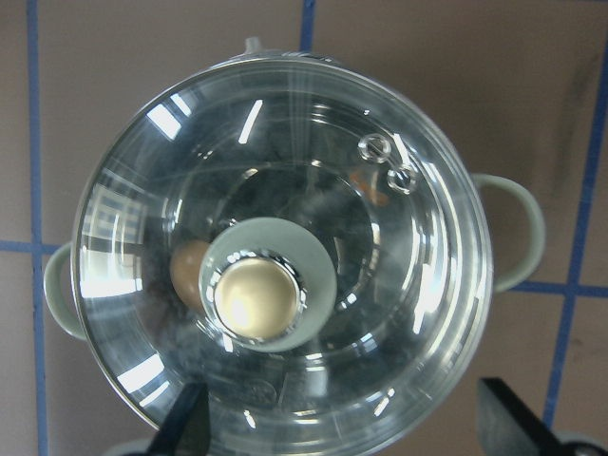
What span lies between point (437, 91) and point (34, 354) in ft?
1.473

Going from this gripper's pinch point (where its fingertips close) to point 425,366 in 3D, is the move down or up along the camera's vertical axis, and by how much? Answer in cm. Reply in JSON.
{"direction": "down", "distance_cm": 2.5}

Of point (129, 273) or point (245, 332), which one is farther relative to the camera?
point (129, 273)

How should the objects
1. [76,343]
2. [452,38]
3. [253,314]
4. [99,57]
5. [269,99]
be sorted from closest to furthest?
[253,314], [269,99], [452,38], [99,57], [76,343]

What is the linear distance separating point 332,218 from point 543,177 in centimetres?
18.1

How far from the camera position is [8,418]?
44.2 centimetres

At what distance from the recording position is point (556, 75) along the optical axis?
35.0 centimetres

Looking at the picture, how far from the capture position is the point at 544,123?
0.357 metres

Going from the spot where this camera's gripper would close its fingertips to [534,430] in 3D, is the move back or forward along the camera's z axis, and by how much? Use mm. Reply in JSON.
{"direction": "back", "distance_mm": 48}

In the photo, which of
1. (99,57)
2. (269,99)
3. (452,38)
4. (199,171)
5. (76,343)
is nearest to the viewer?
(269,99)

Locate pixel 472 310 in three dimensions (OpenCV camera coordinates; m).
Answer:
(0.093, 0.049, 0.251)

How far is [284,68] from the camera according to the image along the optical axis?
251 mm

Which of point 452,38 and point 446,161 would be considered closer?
point 446,161

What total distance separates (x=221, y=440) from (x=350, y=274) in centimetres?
14.7

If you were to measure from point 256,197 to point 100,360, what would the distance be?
6.09 inches

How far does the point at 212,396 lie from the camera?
294 millimetres

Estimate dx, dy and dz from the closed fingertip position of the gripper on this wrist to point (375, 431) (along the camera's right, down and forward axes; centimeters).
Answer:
(2.9, 6.5, 10.6)

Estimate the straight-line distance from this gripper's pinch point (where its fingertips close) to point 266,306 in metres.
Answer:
0.052

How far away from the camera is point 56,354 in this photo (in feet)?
1.401

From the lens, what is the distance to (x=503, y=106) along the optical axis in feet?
1.173

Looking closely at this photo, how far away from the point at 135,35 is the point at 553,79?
13.71 inches

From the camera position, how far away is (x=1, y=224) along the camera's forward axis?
16.22 inches

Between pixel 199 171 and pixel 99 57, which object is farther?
pixel 99 57

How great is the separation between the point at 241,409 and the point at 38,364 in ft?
0.851

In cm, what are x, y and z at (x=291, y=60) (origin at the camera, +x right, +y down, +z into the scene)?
(-1.0, -9.2, 24.6)

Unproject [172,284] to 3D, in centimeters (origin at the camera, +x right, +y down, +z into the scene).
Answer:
(-9.8, 4.2, 31.3)

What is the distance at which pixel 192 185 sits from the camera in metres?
0.318
